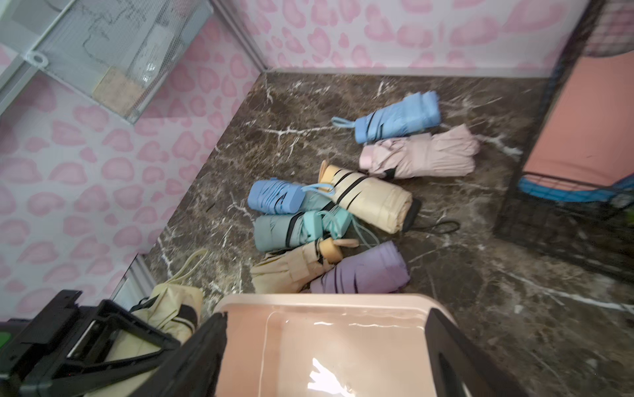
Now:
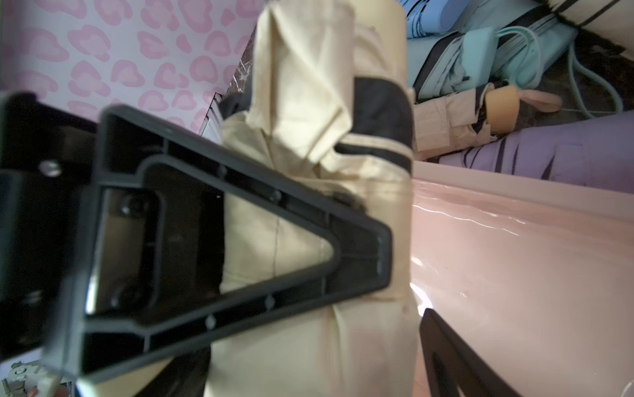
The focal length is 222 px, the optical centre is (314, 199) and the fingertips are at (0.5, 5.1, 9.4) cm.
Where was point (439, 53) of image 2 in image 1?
[293, 223]
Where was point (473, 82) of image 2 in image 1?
[313, 237]
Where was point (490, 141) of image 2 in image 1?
[331, 268]
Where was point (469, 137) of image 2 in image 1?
[319, 268]
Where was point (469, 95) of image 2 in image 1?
[312, 245]
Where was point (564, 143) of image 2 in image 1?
[357, 264]
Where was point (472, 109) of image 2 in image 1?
[314, 252]
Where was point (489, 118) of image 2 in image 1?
[324, 256]
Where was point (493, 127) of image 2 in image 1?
[329, 260]
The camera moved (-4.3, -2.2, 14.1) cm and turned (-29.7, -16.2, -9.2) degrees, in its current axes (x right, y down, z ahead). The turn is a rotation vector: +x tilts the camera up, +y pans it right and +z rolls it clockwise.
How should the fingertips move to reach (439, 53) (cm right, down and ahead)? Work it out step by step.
Match in image 1: (293, 223)
Lens distortion: small
Corrected for the turn = (293, 223) rotated by (29.7, 16.2, 9.2) degrees = (365, 103)
Parallax in x = 365 − 439 = -74 px
Pixels from centre = 365 − 314 = 51 px
Depth = (focal length × move right − pixels from centre × move ahead) / parallax = (222 × (-4.3) − 51 × 14.1) / (-74) = (-954.6 − 719.1) / (-74) = -1673.7 / (-74) = 22.6 cm
Right of the camera ≈ 12.7 cm
Down from the camera ≈ -13.8 cm
Offset = (right, down, depth) − fingertips = (12.7, -13.8, 22.6) − (0.5, 5.1, 9.4) = (12.2, -18.9, 13.2) cm
Between the fingers? no
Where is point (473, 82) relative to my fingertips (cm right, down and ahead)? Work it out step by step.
Match in image 1: (313, 237)
Lens distortion: small
Corrected for the turn = (313, 237) rotated by (29.7, 16.2, 9.2) degrees = (384, 122)
Parallax in x = 384 − 473 = -89 px
Pixels from centre = 384 − 314 = 70 px
Depth = (focal length × move right − pixels from centre × move ahead) / parallax = (222 × (-4.3) − 70 × 14.1) / (-89) = (-954.6 − 987) / (-89) = -1941.6 / (-89) = 21.8 cm
Right of the camera ≈ 15.6 cm
Down from the camera ≈ -10.7 cm
Offset = (right, down, depth) − fingertips = (15.6, -10.7, 21.8) − (0.5, 5.1, 9.4) = (15.1, -15.8, 12.4) cm
Between the fingers? no
